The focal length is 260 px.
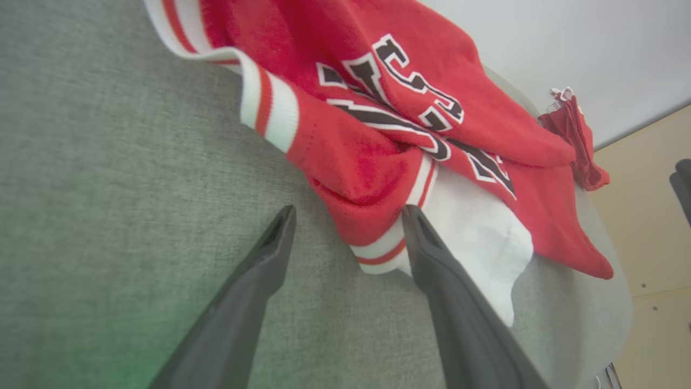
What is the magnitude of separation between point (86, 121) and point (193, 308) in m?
0.075

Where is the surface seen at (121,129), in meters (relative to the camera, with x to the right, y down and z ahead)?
(-0.081, -0.028, 0.092)

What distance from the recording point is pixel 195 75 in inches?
4.52

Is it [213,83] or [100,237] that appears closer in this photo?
[100,237]

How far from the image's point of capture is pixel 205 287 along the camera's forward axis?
9.0cm

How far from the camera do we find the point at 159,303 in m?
0.082

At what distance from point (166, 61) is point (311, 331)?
0.130m

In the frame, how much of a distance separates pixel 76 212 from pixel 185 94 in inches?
2.38

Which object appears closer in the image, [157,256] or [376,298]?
[157,256]

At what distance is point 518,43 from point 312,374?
73.9cm

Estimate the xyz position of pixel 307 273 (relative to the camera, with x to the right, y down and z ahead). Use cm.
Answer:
(-1.6, 2.9, 11.3)

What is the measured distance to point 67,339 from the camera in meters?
0.068

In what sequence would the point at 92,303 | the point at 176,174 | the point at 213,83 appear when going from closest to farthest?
the point at 92,303 < the point at 176,174 < the point at 213,83

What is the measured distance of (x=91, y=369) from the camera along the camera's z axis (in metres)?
0.069

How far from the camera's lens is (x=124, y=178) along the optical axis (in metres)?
0.088

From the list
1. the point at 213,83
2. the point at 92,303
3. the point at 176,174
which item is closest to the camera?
the point at 92,303

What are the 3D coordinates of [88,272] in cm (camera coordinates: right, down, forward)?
(-7.7, 2.0, 7.5)

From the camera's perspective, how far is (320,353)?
10.5 centimetres

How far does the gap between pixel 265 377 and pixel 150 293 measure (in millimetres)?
48

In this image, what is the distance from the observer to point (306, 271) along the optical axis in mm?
113

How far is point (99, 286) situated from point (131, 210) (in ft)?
0.082

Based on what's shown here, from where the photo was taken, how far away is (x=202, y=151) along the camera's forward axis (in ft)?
0.345

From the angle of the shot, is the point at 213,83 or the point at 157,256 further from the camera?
the point at 213,83
